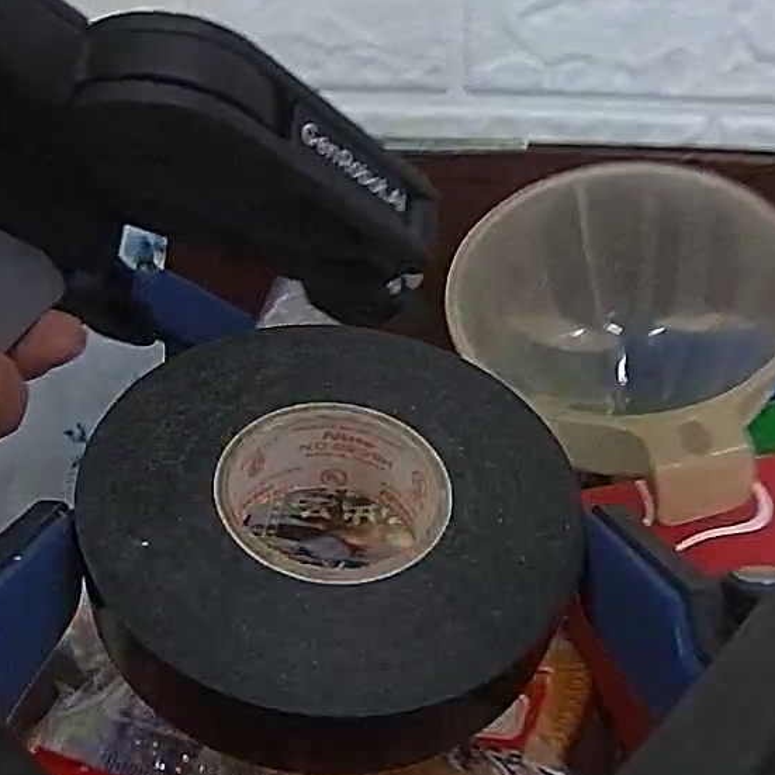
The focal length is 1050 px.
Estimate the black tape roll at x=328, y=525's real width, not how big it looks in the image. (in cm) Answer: 6.2 cm.
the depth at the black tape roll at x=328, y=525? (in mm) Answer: 132 mm.
